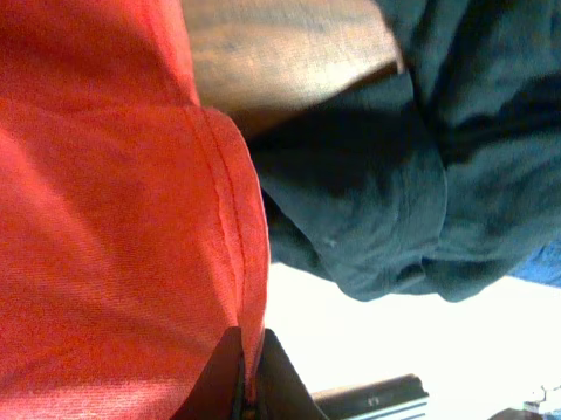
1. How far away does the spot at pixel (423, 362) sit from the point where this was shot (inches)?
14.1 inches or so.
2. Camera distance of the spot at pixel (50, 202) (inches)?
Approximately 6.5 inches.
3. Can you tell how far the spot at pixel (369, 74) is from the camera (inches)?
7.6 inches, roughly.
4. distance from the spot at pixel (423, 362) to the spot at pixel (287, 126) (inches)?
Straight line: 10.8 inches.
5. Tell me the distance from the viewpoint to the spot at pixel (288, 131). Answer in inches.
It's roughly 7.8 inches from the lens.
